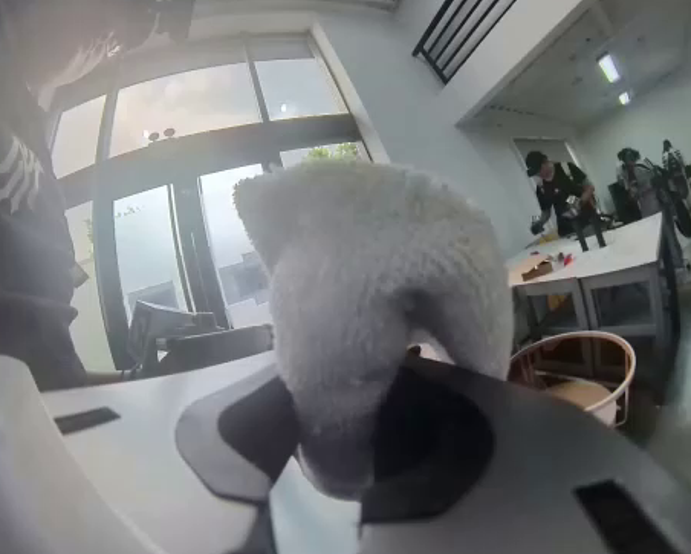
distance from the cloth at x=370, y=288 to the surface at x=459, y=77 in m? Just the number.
3.07
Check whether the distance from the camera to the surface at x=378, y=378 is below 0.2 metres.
Yes
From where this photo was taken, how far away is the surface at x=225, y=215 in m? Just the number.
1.73
